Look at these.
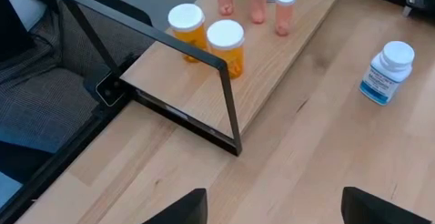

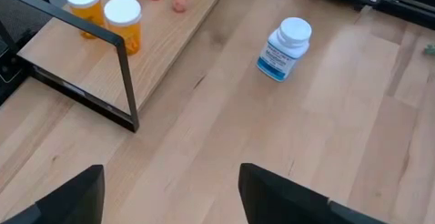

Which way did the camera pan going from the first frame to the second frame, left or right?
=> Right
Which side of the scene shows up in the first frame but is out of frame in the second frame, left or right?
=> Left
